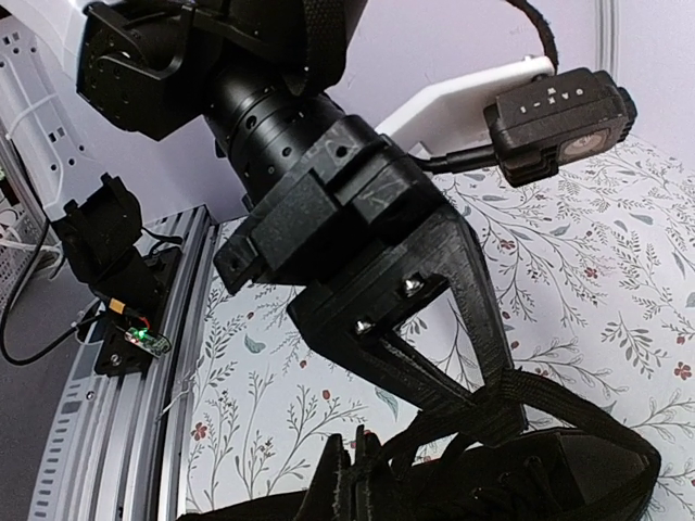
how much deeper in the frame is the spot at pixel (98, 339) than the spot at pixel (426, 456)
roughly 14.4 centimetres
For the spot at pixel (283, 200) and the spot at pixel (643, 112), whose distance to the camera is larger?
the spot at pixel (643, 112)
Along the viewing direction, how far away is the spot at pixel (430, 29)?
roughly 44.9 centimetres
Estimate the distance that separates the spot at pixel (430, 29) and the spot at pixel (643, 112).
roughly 39.2 centimetres
